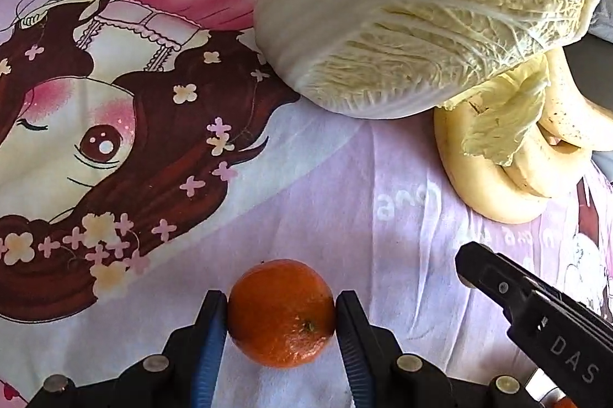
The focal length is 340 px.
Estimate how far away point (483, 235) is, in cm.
20.7
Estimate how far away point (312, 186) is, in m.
0.169
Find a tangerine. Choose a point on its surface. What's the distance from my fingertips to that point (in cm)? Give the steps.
Where the fingertips would meet: at (277, 301), depth ≈ 13.1 cm
Tangerine: at (281, 306), depth ≈ 10.3 cm
Forward = object depth − fingertip depth = 10.3 − 13.1 = -2.8 cm
Right of the fingertips ≈ 0.1 cm
Down from the fingertips ≈ -0.6 cm
Distance = √(forward² + right² + down²) = √((-2.8)² + 0.1² + (-0.6)²) = 2.9 cm
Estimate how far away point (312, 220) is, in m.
0.164
